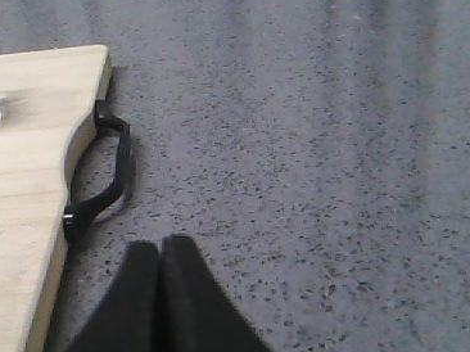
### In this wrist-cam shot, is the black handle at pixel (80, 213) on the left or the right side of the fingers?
left

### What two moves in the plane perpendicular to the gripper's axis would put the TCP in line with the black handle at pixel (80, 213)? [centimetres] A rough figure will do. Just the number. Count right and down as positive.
(-3, 6)

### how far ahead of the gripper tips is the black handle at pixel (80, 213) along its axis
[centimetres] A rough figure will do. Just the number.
13

